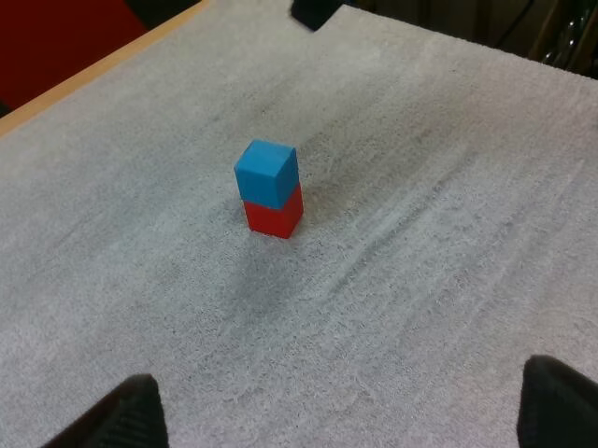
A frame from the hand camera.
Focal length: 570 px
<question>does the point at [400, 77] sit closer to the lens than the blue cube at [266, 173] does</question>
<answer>no</answer>
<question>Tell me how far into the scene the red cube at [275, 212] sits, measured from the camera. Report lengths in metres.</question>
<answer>0.496</answer>
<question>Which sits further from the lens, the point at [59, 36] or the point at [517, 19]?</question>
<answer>point at [517, 19]</answer>
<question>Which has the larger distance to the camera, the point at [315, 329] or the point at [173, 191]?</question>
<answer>point at [173, 191]</answer>
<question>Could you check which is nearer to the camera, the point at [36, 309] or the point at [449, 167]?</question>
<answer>point at [36, 309]</answer>
